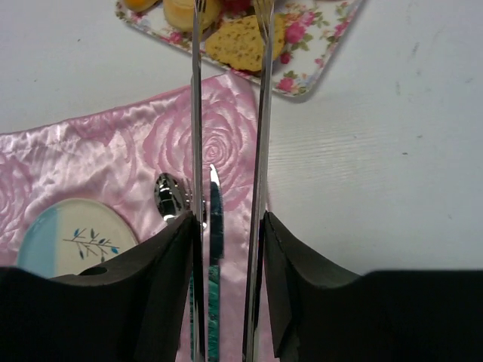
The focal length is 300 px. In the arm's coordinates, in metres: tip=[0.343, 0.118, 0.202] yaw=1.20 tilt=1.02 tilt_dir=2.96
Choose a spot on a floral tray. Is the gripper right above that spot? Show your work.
Floral tray: at (315, 23)
Where the gripper would land: (286, 217)
Error right in the image: about 0.037 m
Error up in the image: about 0.218 m
Image right, in the arm's axes = (cos(yaw), sin(yaw)) = (cos(1.20), sin(1.20)) = (0.362, 0.932)
Image up, in the arm's axes = (-sin(yaw), cos(yaw)) = (-0.932, 0.362)
Move = error right * image right + error up * image up = 0.037 * (0.362, 0.932) + 0.218 * (-0.932, 0.362) = (-0.190, 0.113) m
New position = tip + move = (0.343, 0.118) + (-0.190, 0.113) = (0.153, 0.231) m
Length of the move = sqrt((-0.190)^2 + 0.113^2) = 0.221 m
Lined up (within 0.02 m)? 0.221 >= 0.02, so no
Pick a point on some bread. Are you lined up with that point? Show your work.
Bread: at (235, 45)
Where the gripper would land: (286, 217)
Error right in the image: about -0.051 m
Error up in the image: about 0.194 m
Image right, in the arm's axes = (cos(yaw), sin(yaw)) = (cos(1.20), sin(1.20)) = (0.362, 0.932)
Image up, in the arm's axes = (-sin(yaw), cos(yaw)) = (-0.932, 0.362)
Move = error right * image right + error up * image up = -0.051 * (0.362, 0.932) + 0.194 * (-0.932, 0.362) = (-0.199, 0.023) m
New position = tip + move = (0.343, 0.118) + (-0.199, 0.023) = (0.144, 0.141) m
Length of the move = sqrt((-0.199)^2 + 0.023^2) = 0.200 m
Lined up (within 0.02 m)? 0.200 >= 0.02, so no
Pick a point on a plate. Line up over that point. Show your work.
Plate: at (78, 234)
Where the gripper would land: (286, 217)
Error right in the image: about -0.279 m
Error up in the image: about -0.026 m
Image right, in the arm's axes = (cos(yaw), sin(yaw)) = (cos(1.20), sin(1.20)) = (0.362, 0.932)
Image up, in the arm's axes = (-sin(yaw), cos(yaw)) = (-0.932, 0.362)
Move = error right * image right + error up * image up = -0.279 * (0.362, 0.932) + (-0.026) * (-0.932, 0.362) = (-0.077, -0.269) m
New position = tip + move = (0.343, 0.118) + (-0.077, -0.269) = (0.266, -0.151) m
Length of the move = sqrt((-0.077)^2 + (-0.269)^2) = 0.280 m
Lined up already (within 0.02 m)? 0.280 >= 0.02, so no
